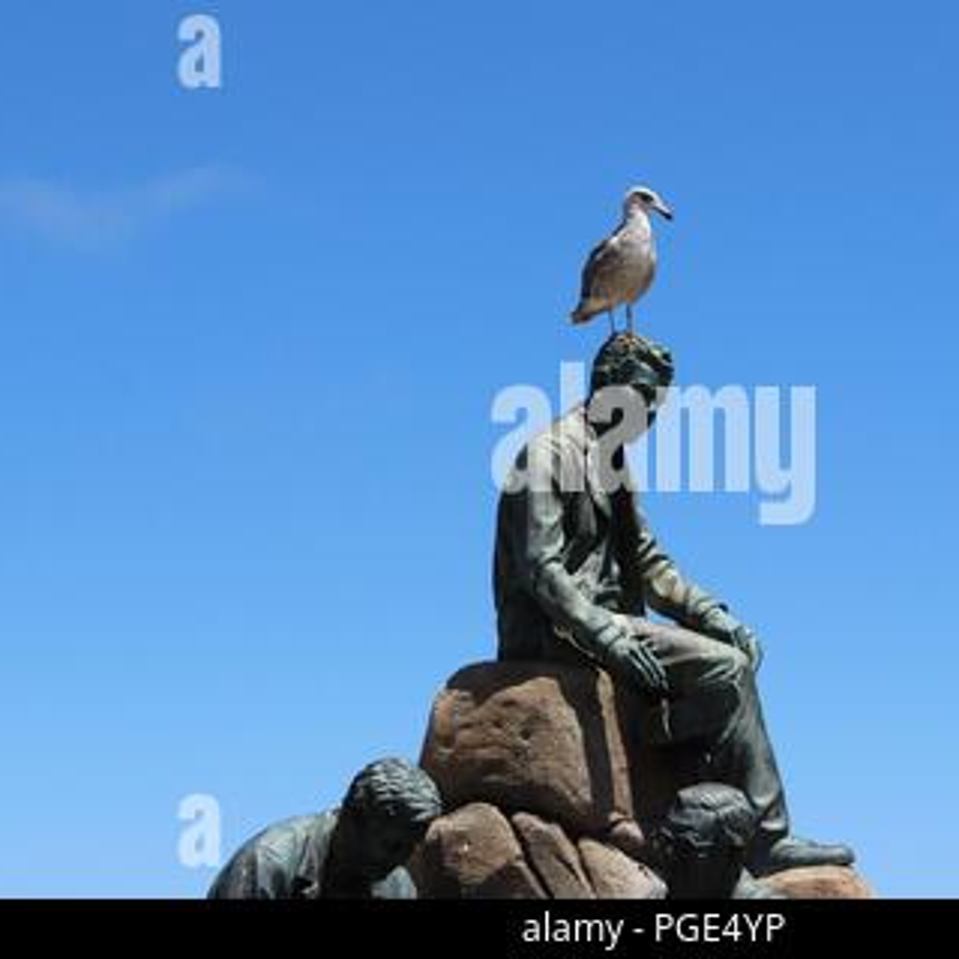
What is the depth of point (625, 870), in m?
12.04
